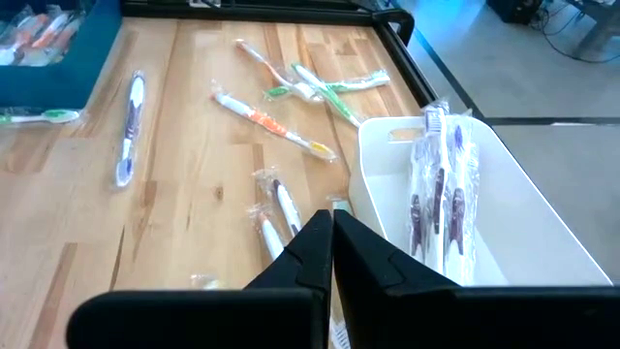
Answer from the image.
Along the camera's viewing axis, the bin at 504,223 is 28.8 cm out.
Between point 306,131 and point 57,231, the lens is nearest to point 57,231.
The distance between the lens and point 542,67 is 236.1 cm.
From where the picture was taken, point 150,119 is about 37.0 cm away.
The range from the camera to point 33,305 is 23.3 cm.
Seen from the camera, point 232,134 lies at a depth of 37.0 cm.
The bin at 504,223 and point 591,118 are 239.0 cm apart.
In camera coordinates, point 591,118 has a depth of 199.2 cm.
